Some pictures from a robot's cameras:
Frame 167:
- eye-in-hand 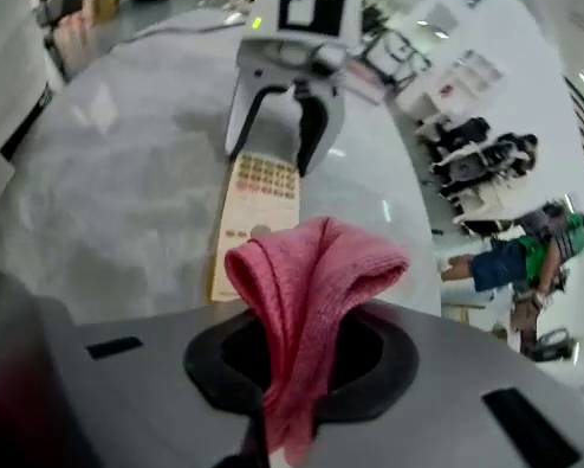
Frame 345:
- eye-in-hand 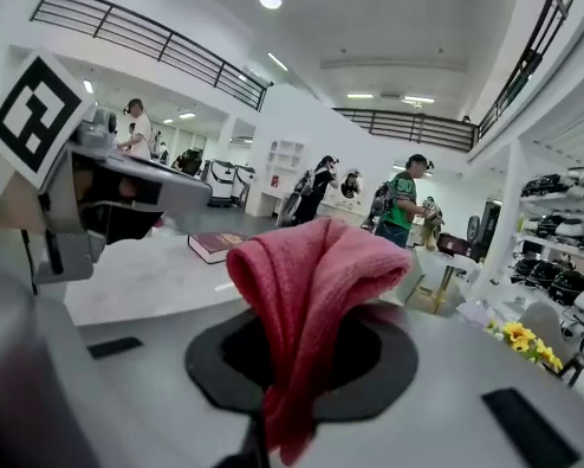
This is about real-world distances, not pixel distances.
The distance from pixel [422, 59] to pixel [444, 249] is 5.684 meters.
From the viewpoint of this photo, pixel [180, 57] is 2.513 meters away.
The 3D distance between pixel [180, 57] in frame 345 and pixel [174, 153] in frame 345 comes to 3.310 meters.
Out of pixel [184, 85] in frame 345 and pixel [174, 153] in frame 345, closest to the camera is pixel [184, 85] in frame 345.
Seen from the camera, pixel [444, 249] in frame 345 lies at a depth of 1.485 meters.
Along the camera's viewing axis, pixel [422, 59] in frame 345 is 2.817 meters out.
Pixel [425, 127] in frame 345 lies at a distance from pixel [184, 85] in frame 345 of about 6.109 meters.
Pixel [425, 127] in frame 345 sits 3.358 meters from the camera.
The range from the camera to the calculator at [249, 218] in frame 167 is 0.160 meters.
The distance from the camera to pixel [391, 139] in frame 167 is 0.361 meters.
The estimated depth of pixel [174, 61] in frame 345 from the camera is 2.511 meters.
